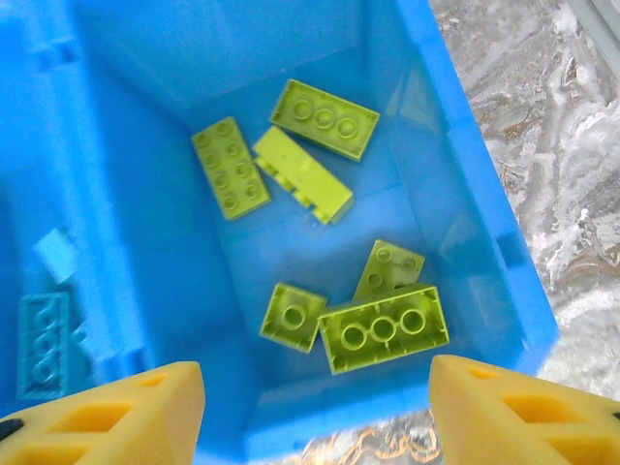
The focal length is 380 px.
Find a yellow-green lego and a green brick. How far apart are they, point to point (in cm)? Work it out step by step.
Yellow-green lego: pixel (322, 116), depth: about 24.1 cm
Green brick: pixel (399, 324), depth: about 19.7 cm
Gap across the image: about 12.8 cm
Depth gap = 24.1 - 19.7 = 4.4 cm
Distance = sqrt(gap across the image^2 + depth gap^2) = sqrt(12.8^2 + 4.4^2) = 13.5 cm
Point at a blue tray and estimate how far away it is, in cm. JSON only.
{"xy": [110, 82], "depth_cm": 17.7}
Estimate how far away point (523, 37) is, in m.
0.247
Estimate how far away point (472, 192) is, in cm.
13.3
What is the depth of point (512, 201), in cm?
23.7
